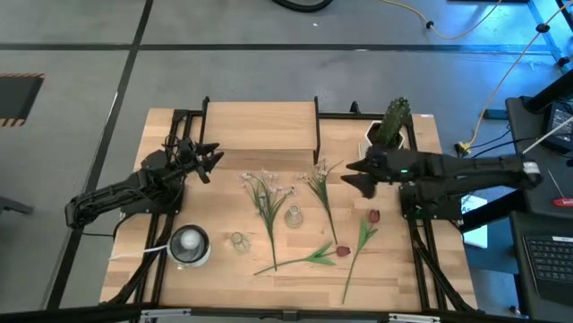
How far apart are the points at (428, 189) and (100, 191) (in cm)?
100.9
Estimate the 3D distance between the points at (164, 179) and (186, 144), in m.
0.132
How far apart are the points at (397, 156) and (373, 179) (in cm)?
12.7
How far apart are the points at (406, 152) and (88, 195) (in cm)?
90.6
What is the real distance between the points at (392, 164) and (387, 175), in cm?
8.5
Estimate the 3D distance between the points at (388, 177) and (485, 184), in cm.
28.4
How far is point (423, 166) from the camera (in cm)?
72.6
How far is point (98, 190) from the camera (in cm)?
85.3
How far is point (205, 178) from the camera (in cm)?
86.0
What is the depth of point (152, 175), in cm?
84.4
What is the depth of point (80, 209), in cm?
83.2
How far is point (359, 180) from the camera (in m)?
0.764
